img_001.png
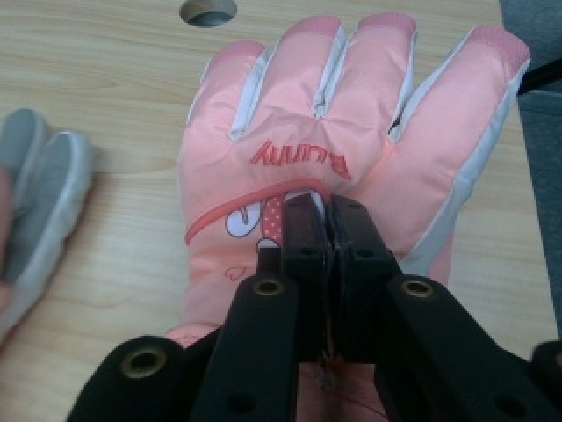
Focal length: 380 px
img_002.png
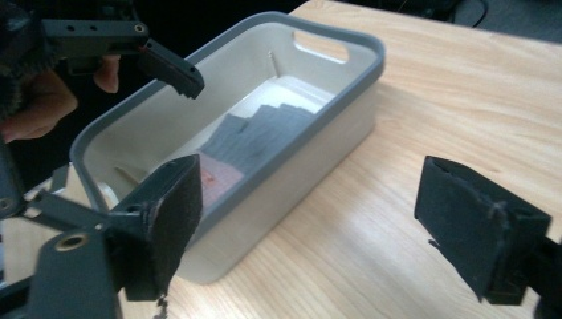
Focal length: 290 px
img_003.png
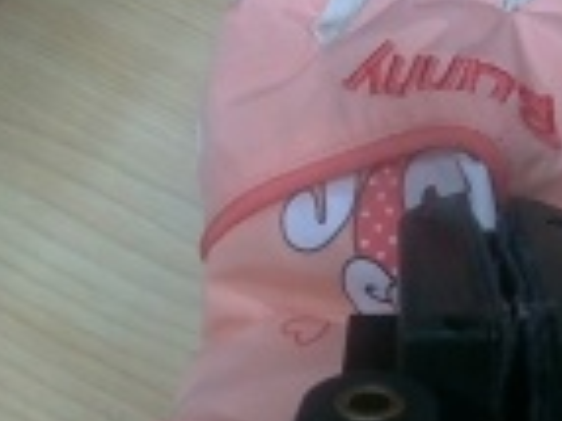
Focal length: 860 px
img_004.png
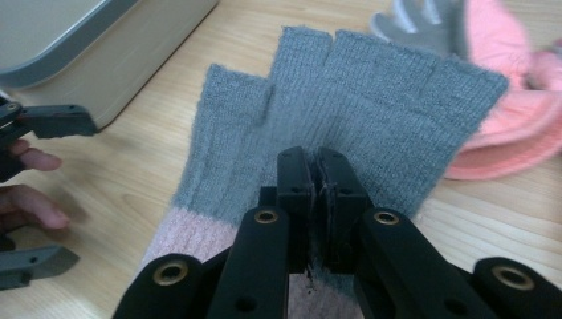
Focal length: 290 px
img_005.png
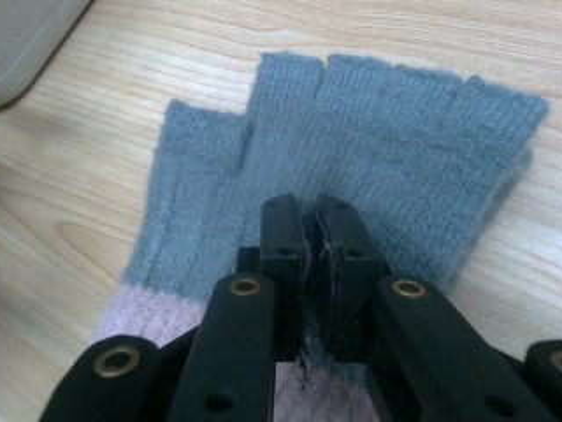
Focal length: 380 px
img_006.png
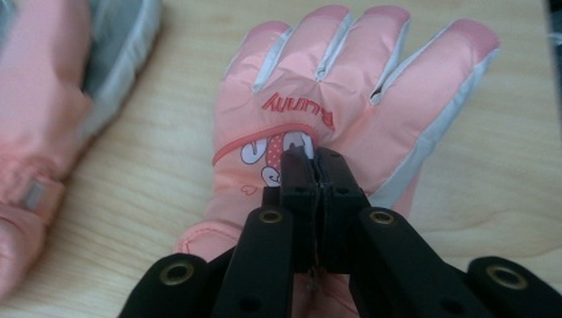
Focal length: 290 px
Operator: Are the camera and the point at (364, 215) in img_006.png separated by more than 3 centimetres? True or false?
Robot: True.
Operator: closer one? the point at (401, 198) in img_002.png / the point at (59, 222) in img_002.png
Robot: The point at (59, 222) in img_002.png.
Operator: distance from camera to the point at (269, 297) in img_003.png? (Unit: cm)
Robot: Approx. 13.7 centimetres.
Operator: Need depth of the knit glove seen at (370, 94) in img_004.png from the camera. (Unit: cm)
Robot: Approx. 11.4 centimetres.
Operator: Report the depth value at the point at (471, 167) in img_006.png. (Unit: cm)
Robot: Approx. 16.5 centimetres.
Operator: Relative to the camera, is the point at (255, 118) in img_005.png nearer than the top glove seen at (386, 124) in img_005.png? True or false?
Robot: False.
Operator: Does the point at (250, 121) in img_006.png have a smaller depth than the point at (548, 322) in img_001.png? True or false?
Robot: True.
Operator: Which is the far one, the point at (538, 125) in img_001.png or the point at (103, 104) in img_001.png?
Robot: The point at (538, 125) in img_001.png.
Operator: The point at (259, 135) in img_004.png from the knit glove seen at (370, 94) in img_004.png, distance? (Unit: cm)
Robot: Approx. 5.1 centimetres.
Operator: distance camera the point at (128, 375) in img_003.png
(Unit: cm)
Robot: Approx. 21.9 centimetres.
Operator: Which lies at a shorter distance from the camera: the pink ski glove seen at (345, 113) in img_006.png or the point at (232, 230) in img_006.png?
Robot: The point at (232, 230) in img_006.png.
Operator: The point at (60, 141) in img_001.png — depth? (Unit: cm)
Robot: Approx. 21.4 centimetres.
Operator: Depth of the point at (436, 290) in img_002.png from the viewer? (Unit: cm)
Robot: Approx. 20.2 centimetres.
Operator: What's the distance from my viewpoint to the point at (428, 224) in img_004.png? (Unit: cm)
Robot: Approx. 20.5 centimetres.
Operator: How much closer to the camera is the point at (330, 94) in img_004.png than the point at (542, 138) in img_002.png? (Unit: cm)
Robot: 13.0 centimetres.
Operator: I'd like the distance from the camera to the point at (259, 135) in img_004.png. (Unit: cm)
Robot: Approx. 13.3 centimetres.
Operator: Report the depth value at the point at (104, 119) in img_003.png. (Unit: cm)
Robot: Approx. 25.9 centimetres.
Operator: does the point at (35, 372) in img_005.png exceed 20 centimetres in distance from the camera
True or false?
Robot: False.
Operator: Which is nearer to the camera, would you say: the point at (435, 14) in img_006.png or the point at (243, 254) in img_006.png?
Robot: The point at (243, 254) in img_006.png.
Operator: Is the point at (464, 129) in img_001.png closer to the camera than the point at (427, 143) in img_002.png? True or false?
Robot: True.
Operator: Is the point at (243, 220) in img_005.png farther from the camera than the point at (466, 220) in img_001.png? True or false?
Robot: False.
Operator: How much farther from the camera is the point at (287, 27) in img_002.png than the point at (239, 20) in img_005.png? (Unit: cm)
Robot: 13.9 centimetres.
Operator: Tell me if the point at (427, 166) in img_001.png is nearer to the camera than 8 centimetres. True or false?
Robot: False.
